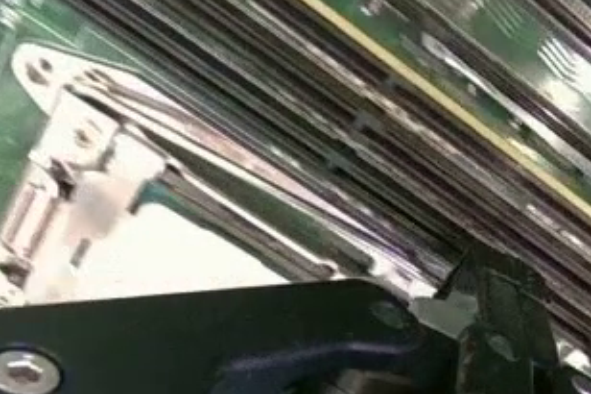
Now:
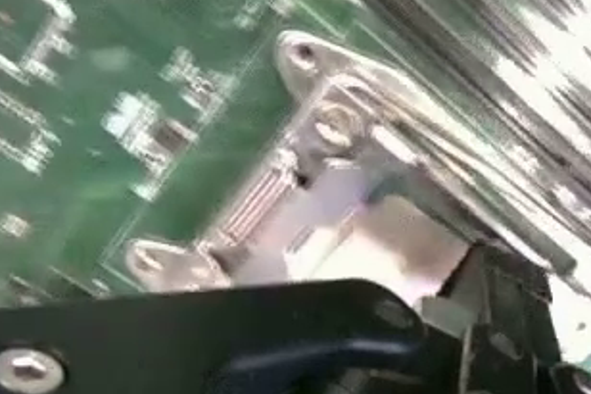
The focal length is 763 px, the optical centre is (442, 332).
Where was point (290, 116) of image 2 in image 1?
[44, 128]
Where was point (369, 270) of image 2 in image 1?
[150, 277]
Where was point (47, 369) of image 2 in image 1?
on the gripper
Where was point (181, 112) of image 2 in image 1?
out of view
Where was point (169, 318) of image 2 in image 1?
on the gripper
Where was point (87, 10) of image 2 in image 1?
out of view
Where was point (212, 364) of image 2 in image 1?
on the gripper
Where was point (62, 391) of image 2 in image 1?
on the gripper
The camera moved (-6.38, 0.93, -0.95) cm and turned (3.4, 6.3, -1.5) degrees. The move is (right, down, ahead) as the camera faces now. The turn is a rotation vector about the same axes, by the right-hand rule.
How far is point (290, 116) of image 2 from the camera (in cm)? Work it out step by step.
Same point in image 1: (44, 128)
Lens distortion: small
Without the rotation = (44, 128) rotated by (-3.4, -6.3, 1.5) degrees = (-57, 152)
Parallax in x = -57 - 290 = -347 px
Pixels from centre = -57 - 442 = -499 px
Depth = (focal length * move right - pixels from centre * move ahead) / parallax = (763 * (-6.38) - (-499) * (-0.95)) / (-347) = (-4867.94 - 474.05) / (-347) = -5341.99 / (-347) = 15.4 cm
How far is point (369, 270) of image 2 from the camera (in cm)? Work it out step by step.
Same point in image 1: (150, 277)
Lens distortion: small
Without the rotation = (150, 277) rotated by (-3.4, -6.3, 1.5) degrees = (51, 312)
Parallax in x = 51 - 369 = -318 px
Pixels from centre = 51 - 442 = -391 px
Depth = (focal length * move right - pixels from centre * move ahead) / parallax = (763 * (-6.38) - (-391) * (-0.95)) / (-318) = (-4867.94 - 371.45) / (-318) = -5239.39 / (-318) = 16.5 cm
